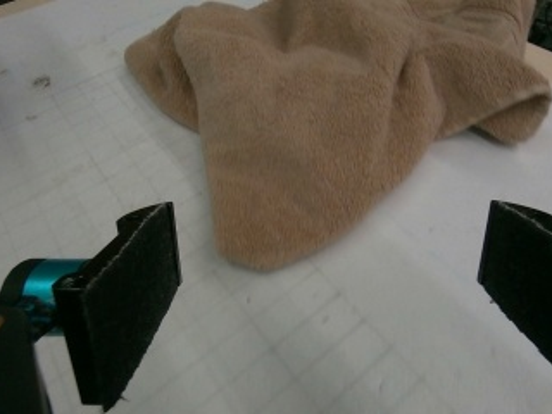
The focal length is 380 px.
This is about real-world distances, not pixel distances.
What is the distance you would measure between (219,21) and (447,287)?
0.246m

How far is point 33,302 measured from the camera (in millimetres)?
70

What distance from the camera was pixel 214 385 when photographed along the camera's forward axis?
0.185 m

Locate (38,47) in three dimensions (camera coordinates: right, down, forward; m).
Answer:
(-0.254, -0.171, 0.409)

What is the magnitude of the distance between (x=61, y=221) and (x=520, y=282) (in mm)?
267

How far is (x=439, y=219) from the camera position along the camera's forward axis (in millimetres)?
232

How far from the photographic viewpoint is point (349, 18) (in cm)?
26.5

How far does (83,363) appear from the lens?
0.217 feet

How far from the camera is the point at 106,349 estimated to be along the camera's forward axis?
6.9cm

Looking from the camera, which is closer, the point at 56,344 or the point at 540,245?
the point at 540,245

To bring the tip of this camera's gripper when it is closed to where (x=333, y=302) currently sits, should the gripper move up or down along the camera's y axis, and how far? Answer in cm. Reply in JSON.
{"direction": "down", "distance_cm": 4.6}

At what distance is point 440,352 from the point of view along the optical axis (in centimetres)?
18.4

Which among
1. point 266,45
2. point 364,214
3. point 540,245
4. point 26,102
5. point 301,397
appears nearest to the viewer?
point 540,245

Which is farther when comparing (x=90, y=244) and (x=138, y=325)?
(x=90, y=244)

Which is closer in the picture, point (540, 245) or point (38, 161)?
point (540, 245)

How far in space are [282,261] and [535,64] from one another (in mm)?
296

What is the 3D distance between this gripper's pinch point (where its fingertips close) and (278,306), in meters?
0.107

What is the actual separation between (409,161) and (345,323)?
0.106 m

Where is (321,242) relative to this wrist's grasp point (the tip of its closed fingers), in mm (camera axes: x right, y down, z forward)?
(13, 13, 98)

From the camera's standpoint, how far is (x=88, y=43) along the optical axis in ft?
1.324

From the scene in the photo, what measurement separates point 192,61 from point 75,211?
0.133 m

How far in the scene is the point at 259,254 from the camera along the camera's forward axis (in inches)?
8.31

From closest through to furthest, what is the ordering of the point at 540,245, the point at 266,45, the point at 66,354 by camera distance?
the point at 540,245
the point at 66,354
the point at 266,45

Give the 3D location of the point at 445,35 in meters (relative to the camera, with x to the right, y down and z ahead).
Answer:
(0.125, -0.126, 0.270)

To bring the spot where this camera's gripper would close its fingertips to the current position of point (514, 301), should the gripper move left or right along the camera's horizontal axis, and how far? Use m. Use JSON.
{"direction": "right", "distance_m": 0.043}

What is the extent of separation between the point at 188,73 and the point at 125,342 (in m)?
0.243

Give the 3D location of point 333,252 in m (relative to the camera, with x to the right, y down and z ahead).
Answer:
(0.035, 0.027, 0.224)
